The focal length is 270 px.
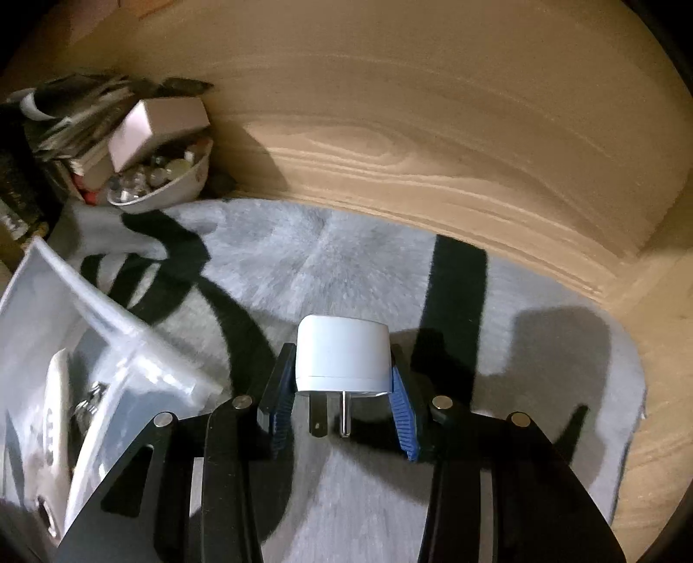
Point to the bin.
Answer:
(64, 294)

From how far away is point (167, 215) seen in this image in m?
0.177

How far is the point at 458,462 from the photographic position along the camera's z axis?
2.00 inches

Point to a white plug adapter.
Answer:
[343,341]

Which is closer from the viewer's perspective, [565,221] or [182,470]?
[182,470]

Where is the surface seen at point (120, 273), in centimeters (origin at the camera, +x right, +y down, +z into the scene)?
(-17.5, -1.1, 15.9)

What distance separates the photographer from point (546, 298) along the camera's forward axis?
151mm

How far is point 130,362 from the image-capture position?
0.417ft

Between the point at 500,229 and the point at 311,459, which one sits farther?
the point at 500,229

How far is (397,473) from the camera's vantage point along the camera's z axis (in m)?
0.108

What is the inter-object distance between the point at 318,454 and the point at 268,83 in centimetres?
25.0

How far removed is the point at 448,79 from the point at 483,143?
0.052 m

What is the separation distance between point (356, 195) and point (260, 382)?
0.171 m

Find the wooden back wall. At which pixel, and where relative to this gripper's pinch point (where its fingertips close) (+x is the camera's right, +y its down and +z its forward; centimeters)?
(433, 130), offset (6.5, -14.7, 2.7)

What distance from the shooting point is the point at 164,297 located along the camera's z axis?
153 mm

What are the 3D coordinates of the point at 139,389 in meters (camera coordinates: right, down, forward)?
(-0.122, 0.062, 0.119)

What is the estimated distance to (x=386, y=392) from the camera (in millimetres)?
96

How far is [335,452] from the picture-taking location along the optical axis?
114 mm

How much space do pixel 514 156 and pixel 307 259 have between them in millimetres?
168

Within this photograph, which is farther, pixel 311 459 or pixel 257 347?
pixel 257 347
